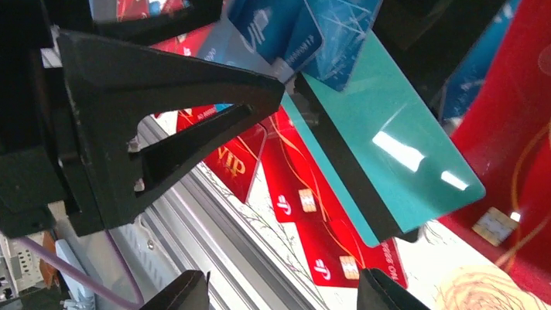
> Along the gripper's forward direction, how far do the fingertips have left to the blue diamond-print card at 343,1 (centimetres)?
6.7 centimetres
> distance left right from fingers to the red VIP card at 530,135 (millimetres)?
68 millimetres right
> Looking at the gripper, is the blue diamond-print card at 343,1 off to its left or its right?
right
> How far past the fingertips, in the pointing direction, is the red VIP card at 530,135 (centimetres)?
1.8 centimetres
